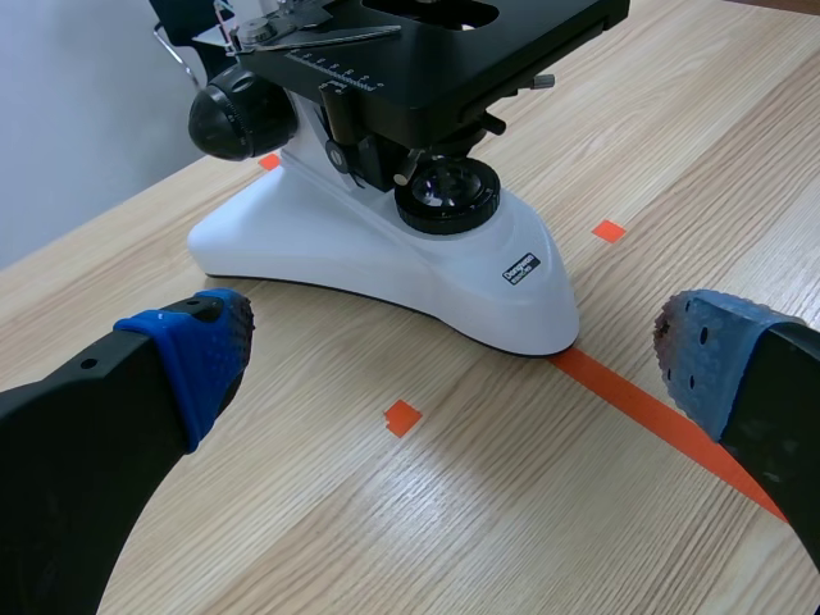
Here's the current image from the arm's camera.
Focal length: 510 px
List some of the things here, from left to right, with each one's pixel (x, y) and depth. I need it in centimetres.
1. orange tape piece: [270, 162], 50.8 cm
2. white and black microscope: [376, 110], 19.2 cm
3. orange tape piece: [401, 417], 30.9 cm
4. orange tape piece: [609, 231], 38.4 cm
5. orange tape piece: [682, 433], 27.8 cm

